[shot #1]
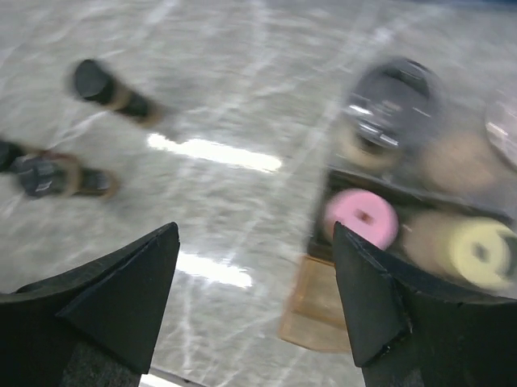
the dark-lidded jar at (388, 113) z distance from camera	21.5 centimetres
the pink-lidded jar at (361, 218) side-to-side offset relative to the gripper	7.7 centimetres to the right
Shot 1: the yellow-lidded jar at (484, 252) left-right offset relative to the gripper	15.9 centimetres to the right
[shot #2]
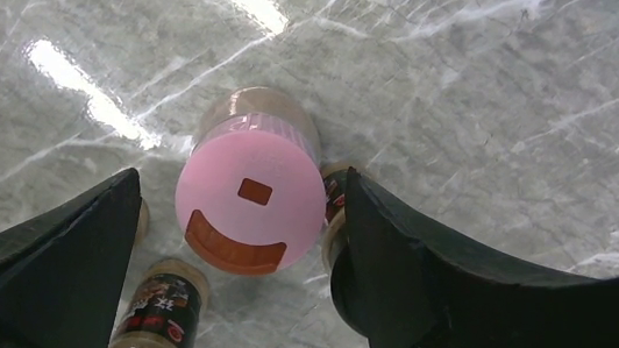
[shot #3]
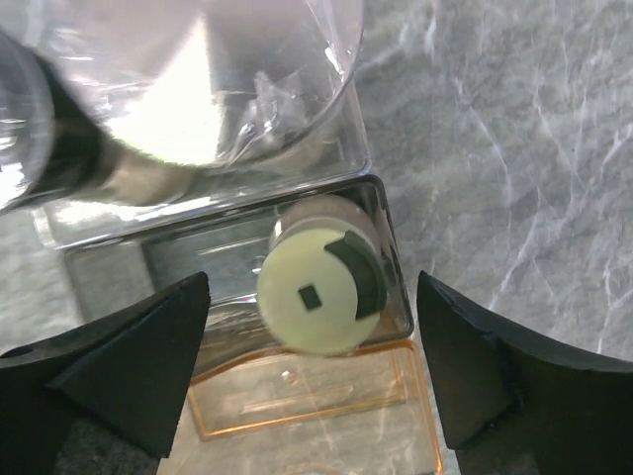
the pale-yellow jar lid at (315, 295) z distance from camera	13.9 centimetres
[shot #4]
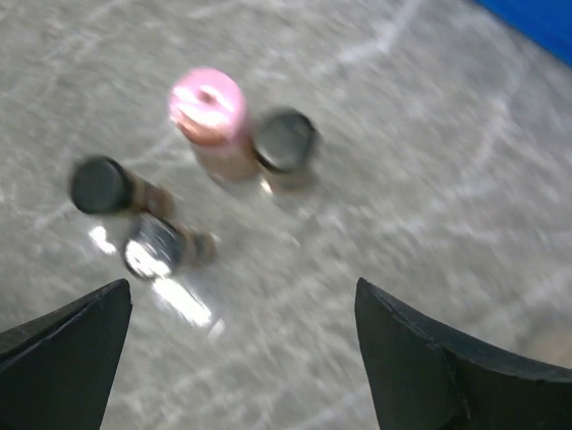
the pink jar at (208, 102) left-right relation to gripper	left
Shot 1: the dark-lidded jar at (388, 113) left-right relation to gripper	right
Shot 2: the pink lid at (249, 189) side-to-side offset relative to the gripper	0.4 centimetres to the right
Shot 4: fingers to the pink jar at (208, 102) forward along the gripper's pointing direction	14.8 centimetres
